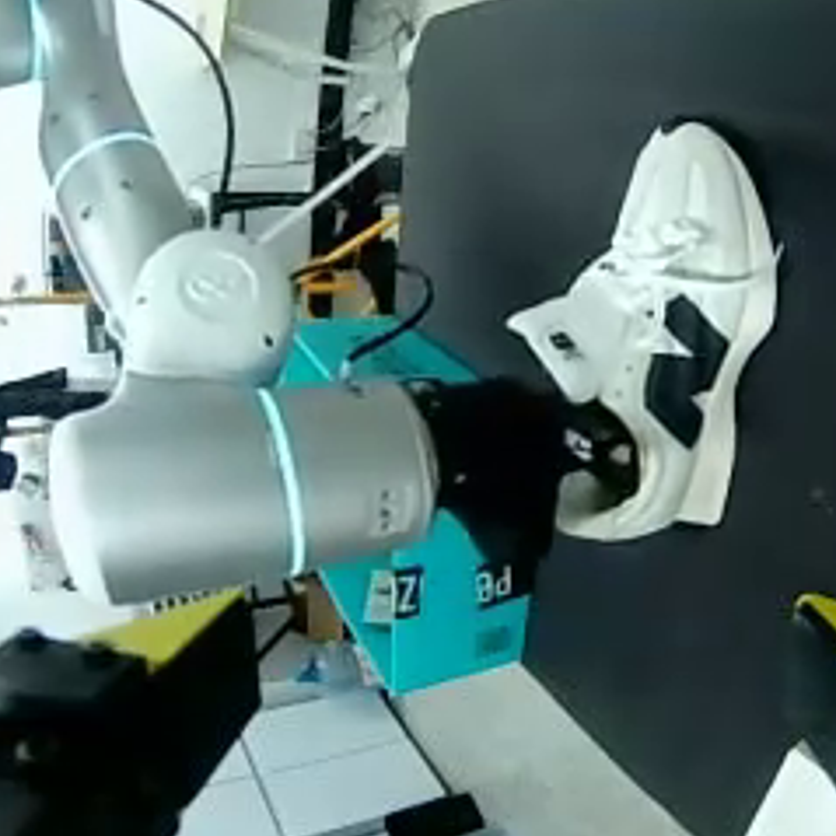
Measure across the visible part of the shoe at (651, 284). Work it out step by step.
Actual size ≈ 28.5 cm
Edges: (584, 538), (693, 125)
Size in the image = √((693 − 584)² + (538 − 125)²) = 427 px
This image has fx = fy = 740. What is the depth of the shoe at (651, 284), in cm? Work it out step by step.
Depth = focal length × actual size / size in the image = 740 × 28.5 / 427 = 49.4 cm
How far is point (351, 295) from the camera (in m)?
3.17
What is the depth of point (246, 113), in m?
3.08
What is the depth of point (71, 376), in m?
2.77
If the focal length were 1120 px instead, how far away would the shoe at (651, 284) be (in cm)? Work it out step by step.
Depth = focal length × actual size / size in the image = 1120 × 28.5 / 427 = 74.8 cm
